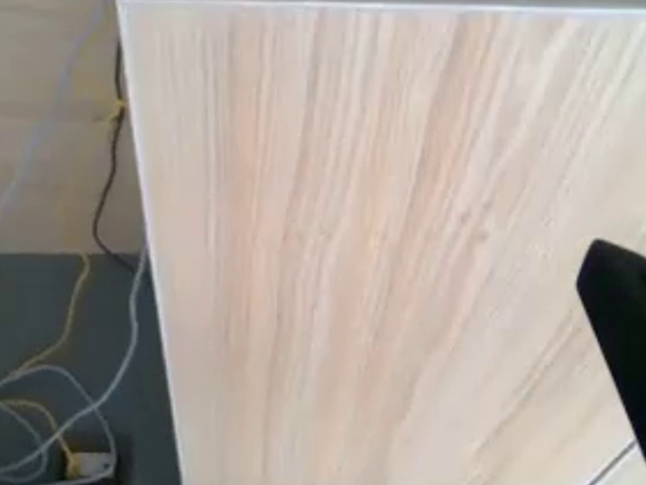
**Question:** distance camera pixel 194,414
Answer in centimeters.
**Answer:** It's roughly 75.0 centimeters from the lens.

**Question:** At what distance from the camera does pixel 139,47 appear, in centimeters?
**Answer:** Depth: 37.0 centimeters.

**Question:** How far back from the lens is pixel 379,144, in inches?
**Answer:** 17.4 inches from the camera.

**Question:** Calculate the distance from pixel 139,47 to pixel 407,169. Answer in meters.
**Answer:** Somewhere around 0.174 meters.

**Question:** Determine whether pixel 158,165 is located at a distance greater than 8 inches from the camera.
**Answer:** Yes

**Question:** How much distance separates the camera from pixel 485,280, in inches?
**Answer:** Approximately 22.5 inches.

